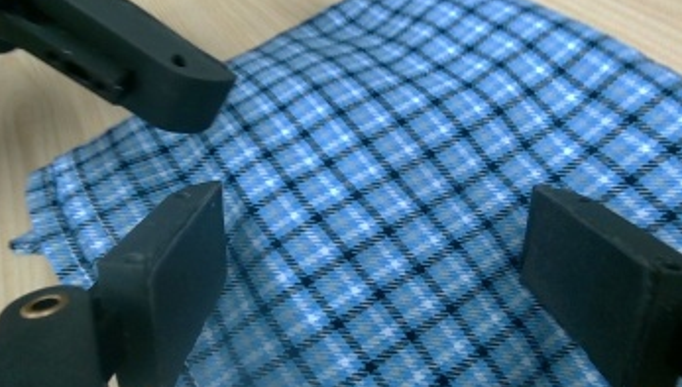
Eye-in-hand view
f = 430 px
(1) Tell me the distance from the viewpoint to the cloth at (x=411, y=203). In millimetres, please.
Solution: 98 millimetres
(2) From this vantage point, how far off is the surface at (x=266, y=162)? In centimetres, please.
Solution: 10.4 centimetres
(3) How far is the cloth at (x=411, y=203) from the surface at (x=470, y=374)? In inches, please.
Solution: 1.5 inches
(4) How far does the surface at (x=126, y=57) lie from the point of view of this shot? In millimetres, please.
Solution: 82 millimetres
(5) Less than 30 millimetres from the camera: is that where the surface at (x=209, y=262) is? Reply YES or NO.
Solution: NO
